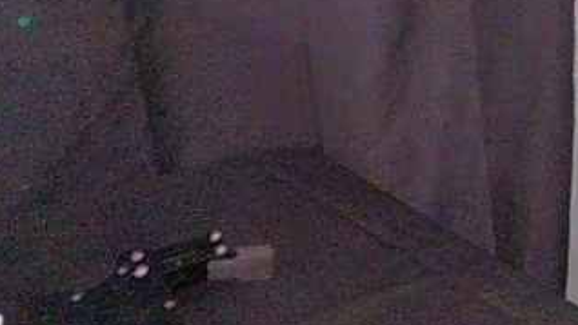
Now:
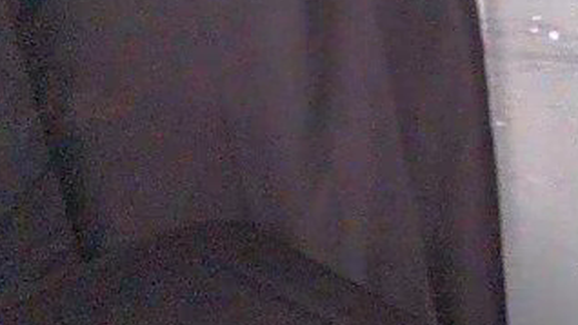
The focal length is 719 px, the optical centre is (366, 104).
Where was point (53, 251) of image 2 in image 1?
[132, 162]
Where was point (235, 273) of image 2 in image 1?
[310, 198]
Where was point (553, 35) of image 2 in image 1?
out of view
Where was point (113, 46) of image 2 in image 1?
out of view
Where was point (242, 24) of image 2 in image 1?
out of view
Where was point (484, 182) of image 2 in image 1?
[559, 131]
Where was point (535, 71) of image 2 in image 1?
out of view
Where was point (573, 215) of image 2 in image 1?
out of view
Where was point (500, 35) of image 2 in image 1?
out of view
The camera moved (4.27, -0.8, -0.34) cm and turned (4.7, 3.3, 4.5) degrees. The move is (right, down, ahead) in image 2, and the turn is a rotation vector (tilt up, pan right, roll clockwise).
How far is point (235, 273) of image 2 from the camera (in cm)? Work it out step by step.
In image 1: (310, 198)
Lens distortion: small
With the camera's turn undone = (310, 198) rotated by (-4.7, -3.3, -4.5) degrees = (277, 265)
Disparity in x = 277 - 235 = 42 px
Pixels from centre = 277 - 366 = -89 px
Depth = (focal length · move right - pixels from centre · move ahead) / disparity = (719 · 4.27 - (-89) · (-0.34)) / 42 = (3070.13 - 30.26) / 42 = 3039.87 / 42 = 72.4 cm
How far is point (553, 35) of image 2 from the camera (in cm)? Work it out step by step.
In image 1: out of view, so can't triangulate
Depth by eye ≈ 79.4 cm
